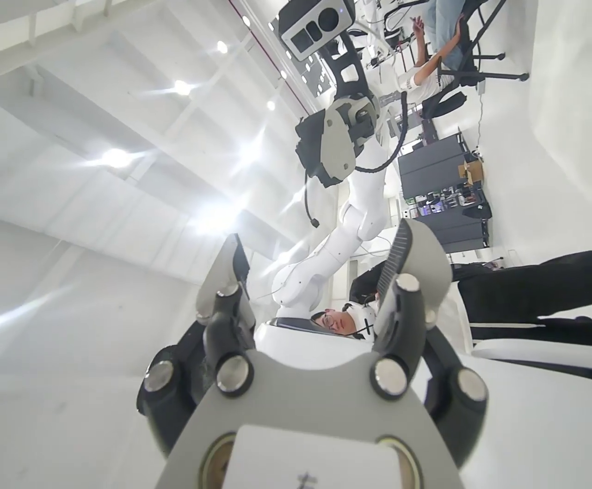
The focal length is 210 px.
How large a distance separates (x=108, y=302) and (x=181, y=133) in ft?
9.707

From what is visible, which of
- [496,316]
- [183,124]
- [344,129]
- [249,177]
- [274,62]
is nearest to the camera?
[344,129]

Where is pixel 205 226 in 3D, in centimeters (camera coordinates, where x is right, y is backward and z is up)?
(-205.9, -390.7, 4.5)

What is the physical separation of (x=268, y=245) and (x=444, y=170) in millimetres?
3931

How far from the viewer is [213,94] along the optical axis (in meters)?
4.248

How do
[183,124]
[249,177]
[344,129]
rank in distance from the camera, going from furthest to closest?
[249,177] > [183,124] > [344,129]

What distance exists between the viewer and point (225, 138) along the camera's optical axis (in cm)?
434.4

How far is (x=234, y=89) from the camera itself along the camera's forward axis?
456.9 cm

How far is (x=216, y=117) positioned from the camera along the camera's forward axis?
166.83 inches

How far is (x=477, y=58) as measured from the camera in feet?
6.498

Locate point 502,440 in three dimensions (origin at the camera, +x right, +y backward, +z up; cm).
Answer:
(23.2, -25.2, -26.0)

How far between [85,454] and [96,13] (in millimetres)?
6145

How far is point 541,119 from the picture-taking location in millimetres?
298

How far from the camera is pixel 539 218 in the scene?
1992mm

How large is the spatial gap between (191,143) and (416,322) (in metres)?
4.738

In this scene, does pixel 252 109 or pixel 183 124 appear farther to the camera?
pixel 252 109

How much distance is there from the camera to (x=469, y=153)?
11.367 ft

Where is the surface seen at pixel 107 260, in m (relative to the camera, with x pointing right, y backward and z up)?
(-2.952, -2.954, -0.462)

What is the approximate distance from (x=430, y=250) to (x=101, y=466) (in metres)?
4.771

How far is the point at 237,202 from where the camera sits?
435.1cm

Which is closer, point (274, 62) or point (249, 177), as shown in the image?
point (249, 177)

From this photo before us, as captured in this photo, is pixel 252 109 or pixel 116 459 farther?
pixel 252 109

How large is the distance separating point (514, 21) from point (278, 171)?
4359 millimetres
